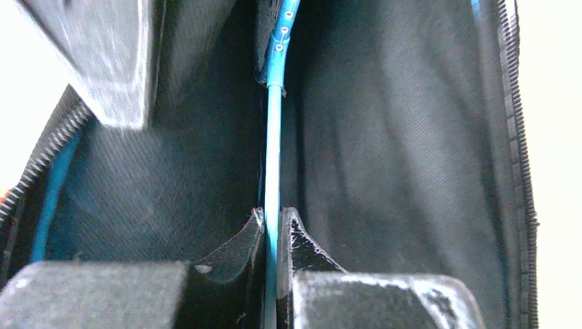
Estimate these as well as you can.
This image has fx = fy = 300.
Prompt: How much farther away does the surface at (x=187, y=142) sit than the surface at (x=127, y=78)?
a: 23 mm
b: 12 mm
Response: a

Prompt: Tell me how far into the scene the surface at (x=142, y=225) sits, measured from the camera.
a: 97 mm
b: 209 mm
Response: a

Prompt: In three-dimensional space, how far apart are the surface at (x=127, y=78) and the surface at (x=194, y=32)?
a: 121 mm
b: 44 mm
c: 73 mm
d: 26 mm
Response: d

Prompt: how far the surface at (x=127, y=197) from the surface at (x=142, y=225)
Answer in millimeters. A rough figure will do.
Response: 11 mm

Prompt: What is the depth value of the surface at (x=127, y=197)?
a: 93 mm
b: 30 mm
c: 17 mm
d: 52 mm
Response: a

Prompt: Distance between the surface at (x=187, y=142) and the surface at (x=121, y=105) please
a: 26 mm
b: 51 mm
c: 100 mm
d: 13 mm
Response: a

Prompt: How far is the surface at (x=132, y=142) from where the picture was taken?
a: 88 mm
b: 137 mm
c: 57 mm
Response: a

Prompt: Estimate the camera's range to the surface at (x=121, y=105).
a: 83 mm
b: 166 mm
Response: a

